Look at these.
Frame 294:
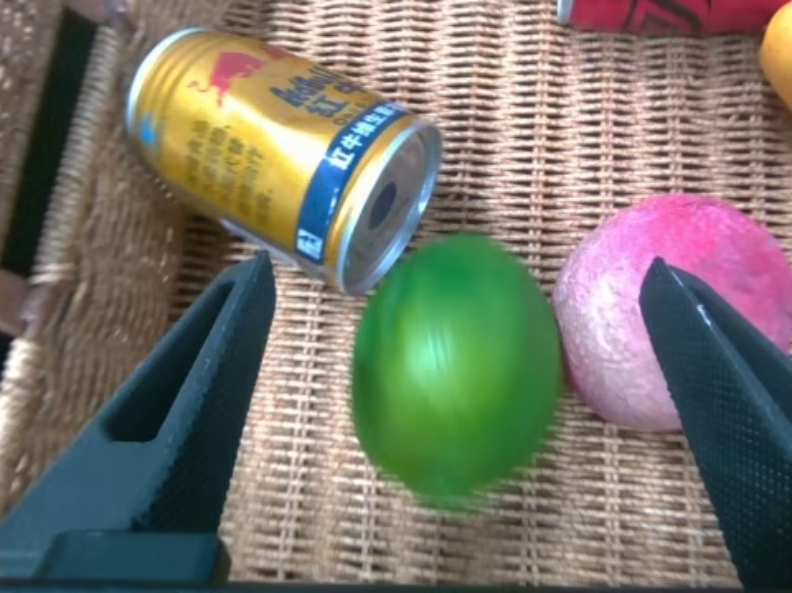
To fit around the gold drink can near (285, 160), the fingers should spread 6.3 cm.
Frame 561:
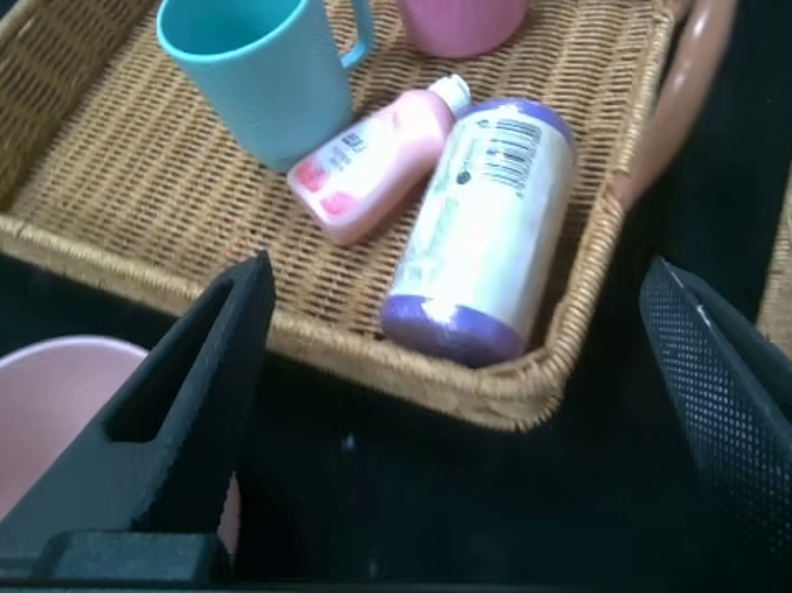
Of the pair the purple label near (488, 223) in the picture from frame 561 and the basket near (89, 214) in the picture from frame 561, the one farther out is the basket.
